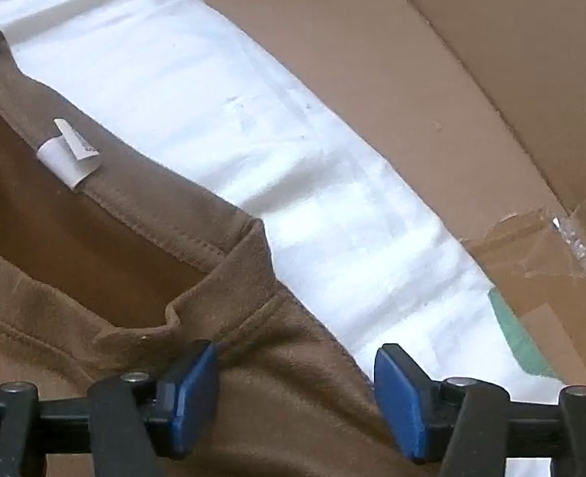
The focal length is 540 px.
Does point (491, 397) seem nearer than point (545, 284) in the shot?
Yes

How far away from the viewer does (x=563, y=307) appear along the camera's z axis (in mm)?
199

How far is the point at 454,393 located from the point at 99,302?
99 millimetres

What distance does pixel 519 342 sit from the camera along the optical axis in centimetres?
17.6

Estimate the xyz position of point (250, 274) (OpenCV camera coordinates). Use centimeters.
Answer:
(-1.1, 0.9, 14.5)

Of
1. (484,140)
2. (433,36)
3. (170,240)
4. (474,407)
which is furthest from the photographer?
(433,36)

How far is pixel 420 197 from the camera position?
0.742 feet

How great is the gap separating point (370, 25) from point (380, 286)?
0.175 meters

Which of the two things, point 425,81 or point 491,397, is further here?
point 425,81

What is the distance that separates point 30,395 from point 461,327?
0.442ft

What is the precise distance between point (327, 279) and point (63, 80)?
0.456 feet

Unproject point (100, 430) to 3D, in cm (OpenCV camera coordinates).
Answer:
(-2.9, 2.9, 7.6)

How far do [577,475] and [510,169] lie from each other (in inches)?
7.85

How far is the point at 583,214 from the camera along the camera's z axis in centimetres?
21.6

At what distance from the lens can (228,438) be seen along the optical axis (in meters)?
0.130

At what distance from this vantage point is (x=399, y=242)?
0.189 metres

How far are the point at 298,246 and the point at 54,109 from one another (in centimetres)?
9.6

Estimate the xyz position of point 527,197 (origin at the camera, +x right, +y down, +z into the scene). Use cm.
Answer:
(10.4, -1.8, 23.0)

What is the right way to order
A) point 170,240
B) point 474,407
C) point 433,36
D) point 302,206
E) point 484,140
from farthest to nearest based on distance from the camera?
point 433,36, point 484,140, point 302,206, point 170,240, point 474,407

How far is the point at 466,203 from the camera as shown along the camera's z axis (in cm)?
22.5

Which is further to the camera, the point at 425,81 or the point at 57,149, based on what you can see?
the point at 425,81

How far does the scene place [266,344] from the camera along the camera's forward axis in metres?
0.139

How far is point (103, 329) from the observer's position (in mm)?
141
